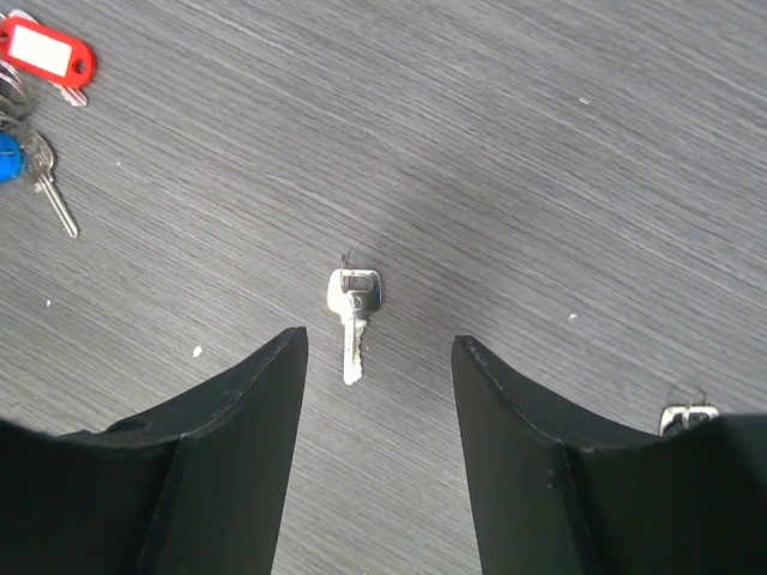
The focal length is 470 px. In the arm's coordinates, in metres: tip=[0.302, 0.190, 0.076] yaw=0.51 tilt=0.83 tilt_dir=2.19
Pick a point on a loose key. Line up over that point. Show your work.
Loose key: pixel (355, 306)
Spot straight below the gripper: (395, 320)
Error right in the picture ≈ -0.018 m
Error up in the picture ≈ 0.005 m
Picture right, in the arm's axes = (cos(yaw), sin(yaw)) = (cos(0.51), sin(0.51)) = (0.873, 0.488)
Picture up, in the arm's axes = (-sin(yaw), cos(yaw)) = (-0.488, 0.873)
Move = error right · picture right + error up · picture up = -0.018 · (0.873, 0.488) + 0.005 · (-0.488, 0.873) = (-0.018, -0.004) m
New position = tip + move = (0.302, 0.190) + (-0.018, -0.004) = (0.284, 0.186) m
Length of the move = √((-0.018)² + (-0.004)²) = 0.018 m
Already lined up (within 0.02 m)? 0.018 < 0.02, so yes
